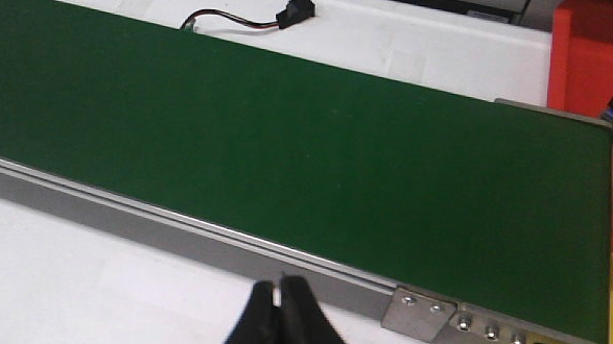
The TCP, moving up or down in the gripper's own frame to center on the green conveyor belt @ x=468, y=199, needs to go 5 centimeters down.
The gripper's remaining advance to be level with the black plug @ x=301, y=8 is 43 centimeters.
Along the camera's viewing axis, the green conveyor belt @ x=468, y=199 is 31 centimeters out.
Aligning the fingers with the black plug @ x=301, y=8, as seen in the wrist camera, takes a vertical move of 5 centimeters up.
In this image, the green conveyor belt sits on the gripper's right.
